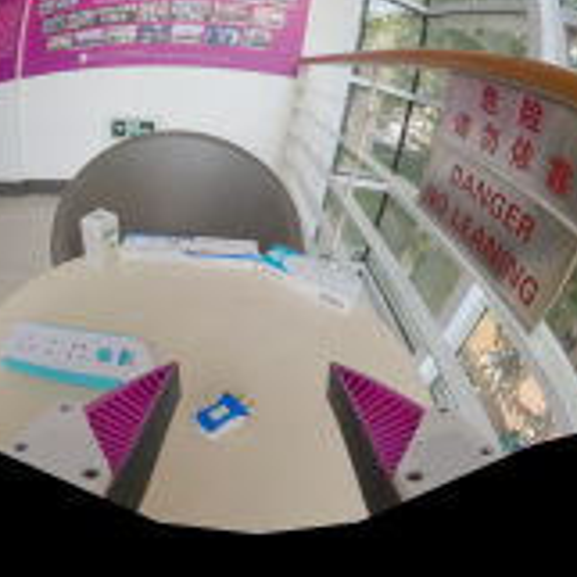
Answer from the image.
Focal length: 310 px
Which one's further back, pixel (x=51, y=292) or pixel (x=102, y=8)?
Pixel (x=102, y=8).
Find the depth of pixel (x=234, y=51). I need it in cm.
Approx. 162.8 centimeters.
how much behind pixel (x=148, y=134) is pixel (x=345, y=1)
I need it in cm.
Approx. 53.8 centimeters.
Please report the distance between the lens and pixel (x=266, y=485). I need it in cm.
Approx. 24.4 centimeters.
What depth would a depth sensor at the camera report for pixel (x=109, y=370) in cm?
Approx. 26.7 centimeters.
